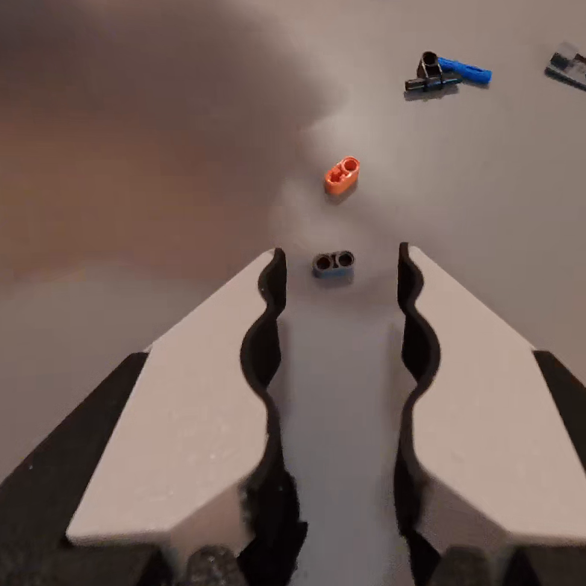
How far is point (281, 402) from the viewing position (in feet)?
0.548

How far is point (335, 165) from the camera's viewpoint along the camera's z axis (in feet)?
0.633

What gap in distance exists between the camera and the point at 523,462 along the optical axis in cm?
6.8

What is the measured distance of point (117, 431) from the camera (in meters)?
0.079

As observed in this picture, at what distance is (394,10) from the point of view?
0.214 metres

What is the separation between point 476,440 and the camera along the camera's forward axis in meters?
0.072

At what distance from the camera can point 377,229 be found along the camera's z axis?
0.185m

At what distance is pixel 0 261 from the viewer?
0.184 meters
